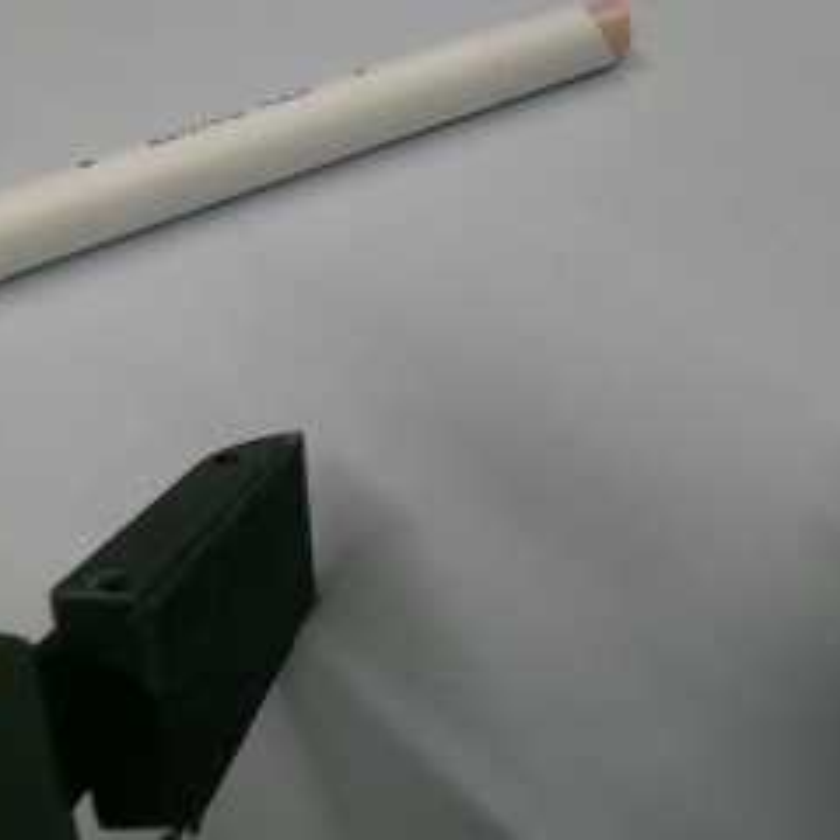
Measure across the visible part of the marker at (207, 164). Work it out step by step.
Real size ≈ 1.3 cm
Endpoints: (193, 123), (219, 199)
Size in the image = √((219 - 193)² + (199 - 123)²) = 80 px
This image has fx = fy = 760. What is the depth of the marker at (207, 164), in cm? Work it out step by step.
Distance from the camera = focal length · real size / size in the image = 760 · 1.3 / 80 = 12.3 cm
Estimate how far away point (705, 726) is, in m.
0.094
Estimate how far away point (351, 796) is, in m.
0.090
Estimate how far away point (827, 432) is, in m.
0.113
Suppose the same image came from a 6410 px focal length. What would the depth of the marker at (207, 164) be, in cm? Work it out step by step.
Distance from the camera = focal length · real size / size in the image = 6410 · 1.3 / 80 = 104.2 cm
